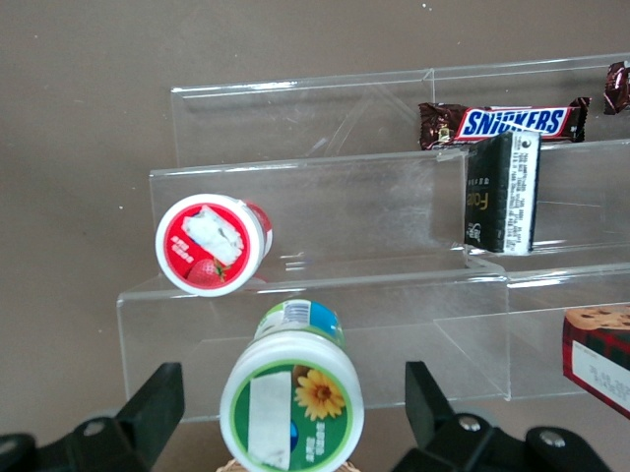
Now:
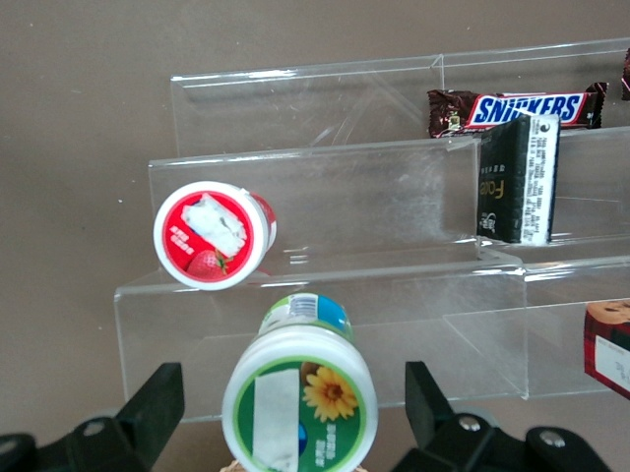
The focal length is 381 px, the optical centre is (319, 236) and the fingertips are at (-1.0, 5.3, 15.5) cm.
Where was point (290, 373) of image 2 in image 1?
[283, 375]
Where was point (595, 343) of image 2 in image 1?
[572, 348]
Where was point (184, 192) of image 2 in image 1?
[185, 204]
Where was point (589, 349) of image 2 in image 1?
[566, 353]
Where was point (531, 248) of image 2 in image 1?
[513, 257]
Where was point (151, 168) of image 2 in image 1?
[152, 178]
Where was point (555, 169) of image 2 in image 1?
[536, 183]
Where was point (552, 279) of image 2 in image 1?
[534, 287]
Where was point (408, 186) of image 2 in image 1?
[398, 196]
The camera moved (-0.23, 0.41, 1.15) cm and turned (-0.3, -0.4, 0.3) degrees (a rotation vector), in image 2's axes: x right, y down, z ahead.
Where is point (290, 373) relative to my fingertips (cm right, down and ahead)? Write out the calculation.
In image 1: (283, 375)
Lens distortion: small
Without the rotation = (283, 375) rotated by (0.3, 0.4, -0.3) degrees = (286, 373)
Shift in x = 286 − 290 = -4 px, too small to triangulate
Depth ≈ 12.7 cm
Right of the camera = (x − centre x) × depth ÷ focal length = (290 − 319) × 12.7 ÷ 381 = -1.0 cm
Down from the camera = (y − centre y) × depth ÷ focal length = (373 − 236) × 12.7 ÷ 381 = 4.6 cm
From the fingertips = (right, down, depth) − fingertips = (-1.0, 4.6, 12.7) − (-1.0, 5.3, 15.5) = (0.0, -0.7, -2.8) cm
Between the fingers? maybe
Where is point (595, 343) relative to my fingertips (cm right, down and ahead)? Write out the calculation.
In image 1: (572, 348)
Lens distortion: small
Without the rotation = (572, 348) rotated by (0.3, 0.4, -0.3) degrees = (576, 345)
Shift in x = 576 − 595 = -19 px
Pixels from centre = 576 − 319 = 257 px
Depth = (focal length × move right − pixels from centre × move ahead) ÷ shift = (381 × (-0.23) − 257 × 1.15) ÷ (-19) = (-87.63 − 295.55) ÷ (-19) = -383.18 ÷ (-19) = 20.2 cm
Right of the camera ≈ 14.8 cm
Down from the camera ≈ 5.8 cm
From the fingertips = (right, down, depth) − fingertips = (14.8, 5.8, 20.2) − (-1.0, 5.3, 15.5) = (15.8, 0.5, 4.7) cm
Between the fingers? no
